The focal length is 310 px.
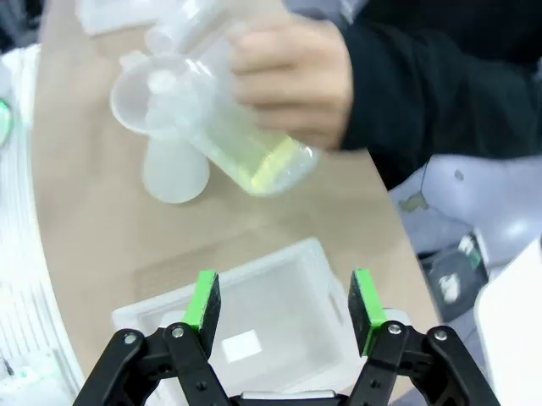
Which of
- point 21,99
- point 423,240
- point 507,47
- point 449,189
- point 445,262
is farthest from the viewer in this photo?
point 449,189

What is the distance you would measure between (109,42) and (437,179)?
1.764 m

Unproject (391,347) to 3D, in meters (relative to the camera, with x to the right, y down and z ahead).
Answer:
(0.039, 0.046, 0.088)

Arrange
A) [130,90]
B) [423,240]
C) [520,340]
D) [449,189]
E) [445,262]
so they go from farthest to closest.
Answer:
[449,189], [423,240], [445,262], [520,340], [130,90]

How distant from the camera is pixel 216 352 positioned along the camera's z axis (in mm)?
406

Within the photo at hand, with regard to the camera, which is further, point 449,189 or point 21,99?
point 449,189

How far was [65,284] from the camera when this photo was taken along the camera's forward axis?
384 mm

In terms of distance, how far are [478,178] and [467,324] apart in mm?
1008

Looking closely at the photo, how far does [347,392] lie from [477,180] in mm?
1893

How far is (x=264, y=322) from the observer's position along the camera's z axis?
433mm

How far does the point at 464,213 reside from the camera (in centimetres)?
163.1

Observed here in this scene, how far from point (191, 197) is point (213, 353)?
0.775ft

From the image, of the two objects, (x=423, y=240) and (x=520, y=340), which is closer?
(x=520, y=340)

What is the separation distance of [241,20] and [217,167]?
37.4 cm

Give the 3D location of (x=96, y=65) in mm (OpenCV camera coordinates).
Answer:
(-353, -286, 494)

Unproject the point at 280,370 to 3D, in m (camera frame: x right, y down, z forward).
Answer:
(0.012, 0.244, 0.415)

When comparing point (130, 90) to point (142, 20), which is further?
point (142, 20)

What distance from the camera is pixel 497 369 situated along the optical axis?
49.1 cm

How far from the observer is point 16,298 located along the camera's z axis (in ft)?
1.389

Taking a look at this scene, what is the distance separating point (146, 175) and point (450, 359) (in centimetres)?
43.9

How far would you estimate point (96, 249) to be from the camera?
411 millimetres

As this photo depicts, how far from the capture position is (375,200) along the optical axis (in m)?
0.534

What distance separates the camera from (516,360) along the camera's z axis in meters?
0.505
